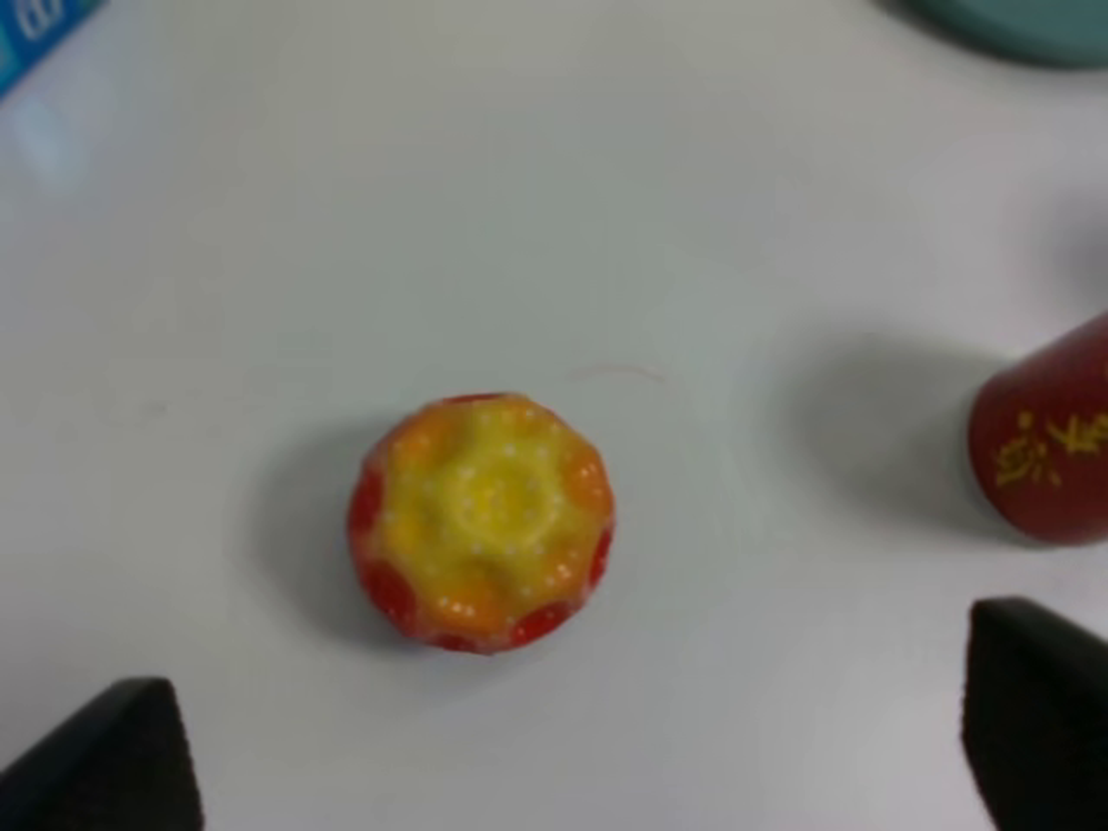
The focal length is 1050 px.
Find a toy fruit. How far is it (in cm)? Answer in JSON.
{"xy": [482, 518], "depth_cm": 24.0}
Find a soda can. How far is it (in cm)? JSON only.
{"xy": [1044, 433], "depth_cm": 30.3}
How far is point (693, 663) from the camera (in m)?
0.30
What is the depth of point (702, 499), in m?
0.32
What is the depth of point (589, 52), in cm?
36.7
